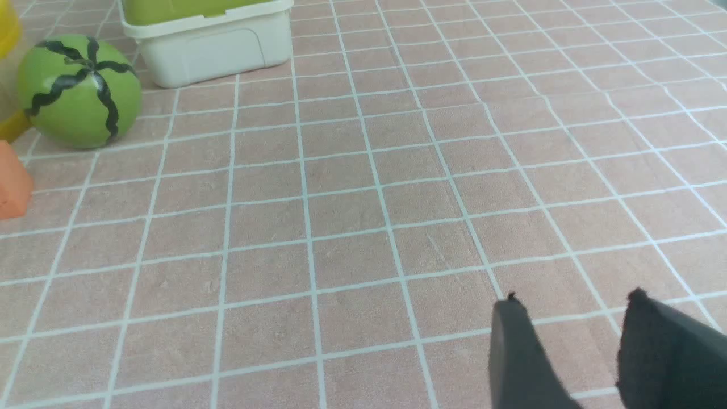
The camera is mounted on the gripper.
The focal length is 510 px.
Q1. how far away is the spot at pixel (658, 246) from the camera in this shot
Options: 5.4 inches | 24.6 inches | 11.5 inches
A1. 11.5 inches

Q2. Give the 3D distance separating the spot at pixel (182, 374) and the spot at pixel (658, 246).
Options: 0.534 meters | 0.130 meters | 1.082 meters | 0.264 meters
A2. 0.264 meters

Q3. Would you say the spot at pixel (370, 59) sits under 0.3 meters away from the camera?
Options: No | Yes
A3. No

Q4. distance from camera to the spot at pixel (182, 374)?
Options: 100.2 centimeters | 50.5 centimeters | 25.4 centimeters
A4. 25.4 centimeters

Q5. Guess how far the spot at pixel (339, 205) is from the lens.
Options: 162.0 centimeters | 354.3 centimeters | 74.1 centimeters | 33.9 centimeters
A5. 33.9 centimeters

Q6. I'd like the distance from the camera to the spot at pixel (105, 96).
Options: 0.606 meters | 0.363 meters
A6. 0.363 meters

